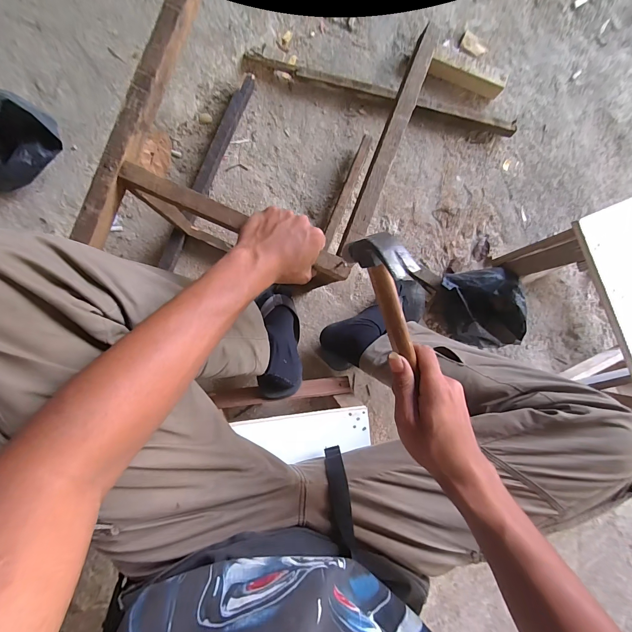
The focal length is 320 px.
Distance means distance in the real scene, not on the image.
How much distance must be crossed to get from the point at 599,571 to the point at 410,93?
1175mm

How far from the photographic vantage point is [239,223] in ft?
1.270

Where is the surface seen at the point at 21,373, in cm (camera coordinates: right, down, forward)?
(-21.4, 4.2, 23.6)

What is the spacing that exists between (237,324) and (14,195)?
0.551 m

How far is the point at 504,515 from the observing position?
29.0 centimetres

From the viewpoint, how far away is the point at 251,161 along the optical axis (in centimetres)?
73.7

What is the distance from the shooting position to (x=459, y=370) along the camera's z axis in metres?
0.520

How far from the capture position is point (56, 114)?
25.52 inches

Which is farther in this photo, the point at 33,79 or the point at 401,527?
the point at 33,79

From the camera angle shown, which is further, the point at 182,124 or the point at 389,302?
the point at 182,124

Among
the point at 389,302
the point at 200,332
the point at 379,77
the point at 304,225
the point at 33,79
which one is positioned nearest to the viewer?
the point at 200,332

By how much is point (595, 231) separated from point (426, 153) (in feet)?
1.339

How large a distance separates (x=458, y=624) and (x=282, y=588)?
81.6cm

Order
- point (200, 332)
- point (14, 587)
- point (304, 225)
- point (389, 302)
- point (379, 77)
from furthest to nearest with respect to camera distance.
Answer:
point (379, 77) > point (304, 225) > point (389, 302) > point (200, 332) > point (14, 587)

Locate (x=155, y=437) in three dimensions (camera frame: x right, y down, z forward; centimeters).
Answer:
(-15.7, 11.9, 31.7)

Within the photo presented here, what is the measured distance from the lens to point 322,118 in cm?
76.3

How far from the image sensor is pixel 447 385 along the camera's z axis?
0.308m

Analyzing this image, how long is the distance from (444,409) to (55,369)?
32.3cm

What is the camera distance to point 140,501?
30.8 cm

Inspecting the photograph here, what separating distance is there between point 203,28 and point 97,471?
86.2 cm

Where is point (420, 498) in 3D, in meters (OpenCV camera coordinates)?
(0.127, 0.222, 0.394)

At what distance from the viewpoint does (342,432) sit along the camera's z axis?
20.91 inches

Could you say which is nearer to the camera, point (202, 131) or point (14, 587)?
point (14, 587)
